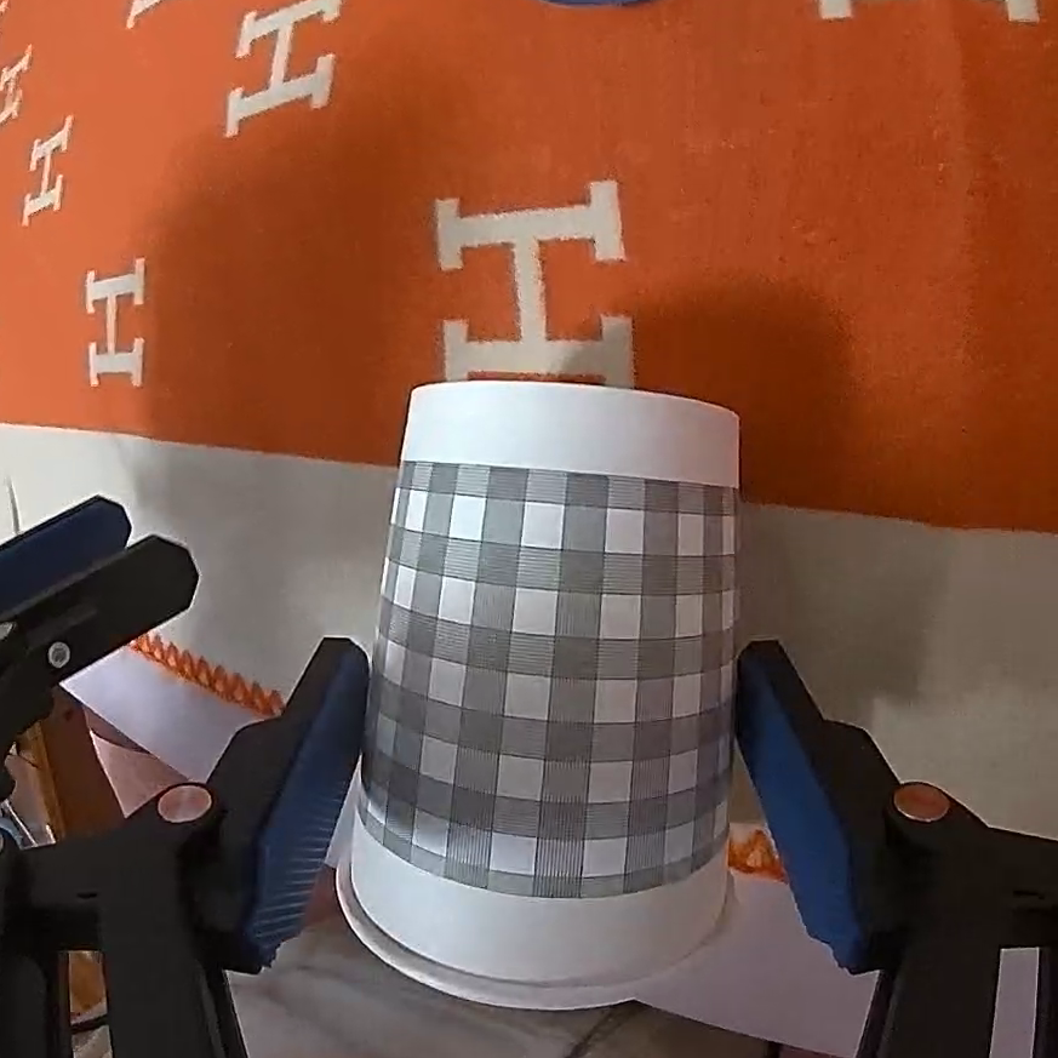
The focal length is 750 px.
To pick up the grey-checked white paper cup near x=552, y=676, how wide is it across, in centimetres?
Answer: My estimate is 5.2 centimetres.
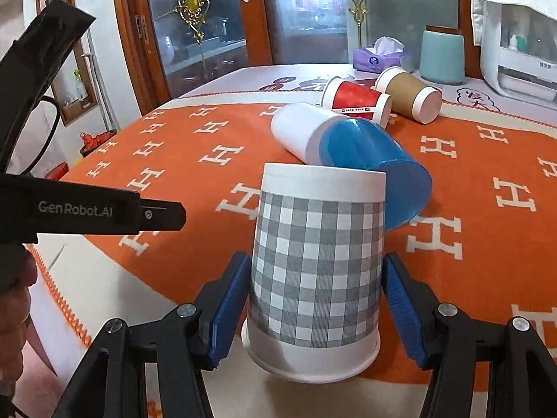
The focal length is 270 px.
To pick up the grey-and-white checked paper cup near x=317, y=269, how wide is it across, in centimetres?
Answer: My estimate is 5.3 centimetres.
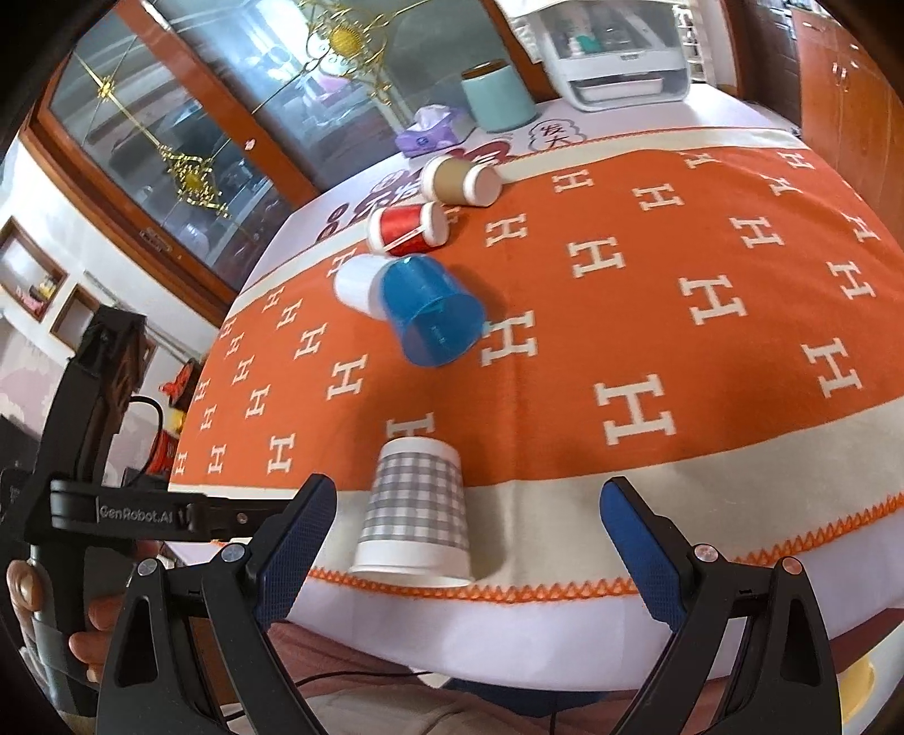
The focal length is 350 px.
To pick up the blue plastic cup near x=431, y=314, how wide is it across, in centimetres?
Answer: My estimate is 6.6 centimetres.
